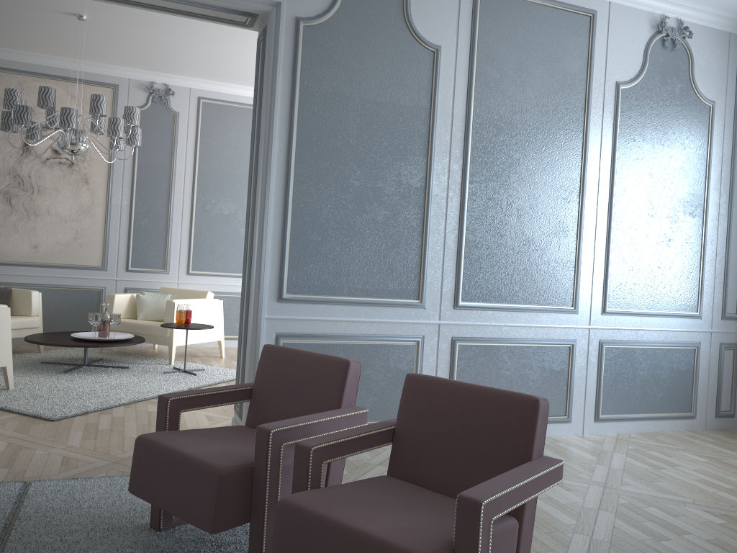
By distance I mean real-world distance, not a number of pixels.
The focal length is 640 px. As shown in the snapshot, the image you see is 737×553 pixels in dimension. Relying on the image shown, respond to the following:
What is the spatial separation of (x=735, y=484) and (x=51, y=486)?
122 inches

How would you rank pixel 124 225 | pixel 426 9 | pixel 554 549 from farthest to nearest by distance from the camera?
pixel 124 225 > pixel 426 9 > pixel 554 549

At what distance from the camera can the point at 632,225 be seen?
13.2ft

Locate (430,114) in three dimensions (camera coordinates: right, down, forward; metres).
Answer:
(0.34, -0.82, 3.50)

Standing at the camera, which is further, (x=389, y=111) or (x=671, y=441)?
(x=671, y=441)

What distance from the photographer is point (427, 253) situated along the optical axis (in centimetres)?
349

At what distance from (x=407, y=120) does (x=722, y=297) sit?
2.53 metres

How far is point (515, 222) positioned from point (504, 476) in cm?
236

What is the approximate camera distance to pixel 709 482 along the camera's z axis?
312cm

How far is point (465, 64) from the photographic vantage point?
357 centimetres

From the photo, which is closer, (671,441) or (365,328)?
(365,328)

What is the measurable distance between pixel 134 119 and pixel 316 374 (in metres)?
3.46

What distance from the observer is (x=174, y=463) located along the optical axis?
1906 mm

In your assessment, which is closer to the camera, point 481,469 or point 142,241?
point 481,469

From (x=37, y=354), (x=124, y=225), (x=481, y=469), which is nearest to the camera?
(x=481, y=469)

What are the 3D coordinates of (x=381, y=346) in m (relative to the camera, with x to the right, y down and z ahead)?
(0.07, 0.44, 3.43)

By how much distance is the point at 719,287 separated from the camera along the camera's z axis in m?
4.28

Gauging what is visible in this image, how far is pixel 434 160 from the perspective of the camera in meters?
3.51

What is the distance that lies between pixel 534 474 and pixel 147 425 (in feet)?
8.34

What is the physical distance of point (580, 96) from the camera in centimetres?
385

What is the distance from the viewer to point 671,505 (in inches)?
108

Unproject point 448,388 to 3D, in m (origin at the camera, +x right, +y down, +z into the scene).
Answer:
(0.23, 0.36, 1.88)

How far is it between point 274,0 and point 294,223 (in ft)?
3.64
